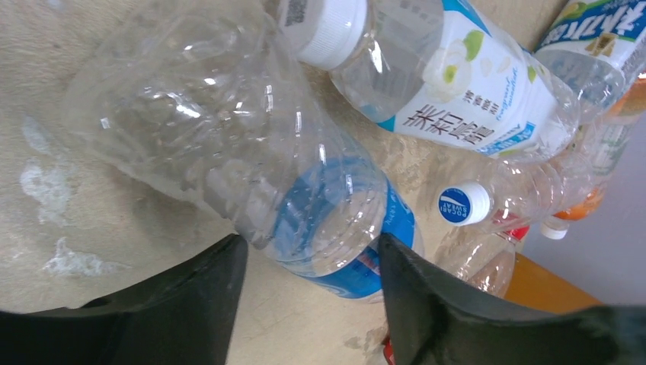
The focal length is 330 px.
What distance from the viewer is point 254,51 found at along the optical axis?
10.1cm

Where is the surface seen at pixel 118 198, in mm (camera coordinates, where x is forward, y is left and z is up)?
(130, 84, -5)

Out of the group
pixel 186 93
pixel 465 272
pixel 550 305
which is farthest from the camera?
pixel 550 305

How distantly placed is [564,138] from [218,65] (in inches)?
8.44

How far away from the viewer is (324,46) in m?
0.106

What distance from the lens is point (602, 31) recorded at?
0.731ft

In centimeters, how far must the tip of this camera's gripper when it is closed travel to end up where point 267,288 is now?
7.6

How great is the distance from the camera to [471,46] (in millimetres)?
121

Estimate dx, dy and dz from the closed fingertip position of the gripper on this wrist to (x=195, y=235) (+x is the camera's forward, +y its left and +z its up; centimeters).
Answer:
(1.0, 5.7, 0.0)

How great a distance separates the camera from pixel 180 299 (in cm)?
8.0

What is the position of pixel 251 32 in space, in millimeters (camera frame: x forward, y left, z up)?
(101, 24, 48)

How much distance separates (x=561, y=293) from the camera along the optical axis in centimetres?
39.7

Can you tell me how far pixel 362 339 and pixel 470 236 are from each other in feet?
0.517

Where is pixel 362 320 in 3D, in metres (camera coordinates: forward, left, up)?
(0.301, -0.033, -0.124)

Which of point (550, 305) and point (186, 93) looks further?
point (550, 305)

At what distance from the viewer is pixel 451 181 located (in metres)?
0.281

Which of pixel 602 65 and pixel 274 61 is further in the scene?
pixel 602 65

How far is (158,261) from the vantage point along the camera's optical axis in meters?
0.153

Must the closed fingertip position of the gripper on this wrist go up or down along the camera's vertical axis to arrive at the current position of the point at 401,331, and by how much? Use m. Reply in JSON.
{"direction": "down", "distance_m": 0.023}

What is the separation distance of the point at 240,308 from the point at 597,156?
37.0 cm

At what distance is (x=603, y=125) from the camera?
31.3cm

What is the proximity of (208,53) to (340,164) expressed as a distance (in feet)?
0.185

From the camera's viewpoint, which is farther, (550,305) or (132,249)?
(550,305)

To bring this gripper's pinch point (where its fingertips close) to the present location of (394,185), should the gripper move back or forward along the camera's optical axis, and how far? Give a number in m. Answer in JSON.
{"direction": "forward", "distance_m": 0.086}

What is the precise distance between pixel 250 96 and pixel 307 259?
63 mm

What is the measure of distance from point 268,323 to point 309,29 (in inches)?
7.43

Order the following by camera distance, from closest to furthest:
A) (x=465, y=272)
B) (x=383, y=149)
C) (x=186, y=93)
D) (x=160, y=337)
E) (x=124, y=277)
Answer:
(x=160, y=337) < (x=186, y=93) < (x=124, y=277) < (x=383, y=149) < (x=465, y=272)
